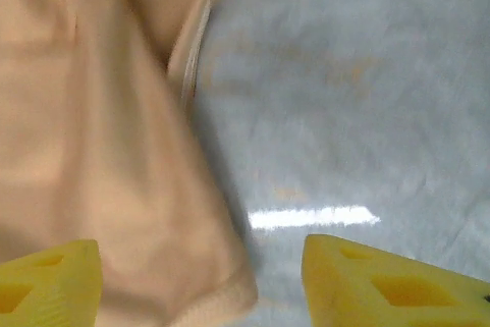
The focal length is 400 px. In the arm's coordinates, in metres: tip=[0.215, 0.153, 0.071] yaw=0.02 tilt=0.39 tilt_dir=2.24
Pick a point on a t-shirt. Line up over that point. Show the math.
T-shirt: pixel (207, 298)
Where the gripper would land: (238, 178)
Gap right in the image ~ -0.011 m
Gap up in the image ~ -0.045 m
Image right, in the arm's axes = (cos(yaw), sin(yaw)) = (cos(0.02), sin(0.02)) = (1.000, 0.020)
Image up, in the arm's axes = (-sin(yaw), cos(yaw)) = (-0.020, 1.000)
Move = gap right * image right + gap up * image up = -0.011 * (1.000, 0.020) + (-0.045) * (-0.020, 1.000) = (-0.010, -0.045) m
New position = tip + move = (0.215, 0.153) + (-0.010, -0.045) = (0.205, 0.108) m
Length of the move = sqrt((-0.010)**2 + (-0.045)**2) = 0.046 m
Lined up before moving (within 0.02 m)? 0.046 >= 0.02, so no
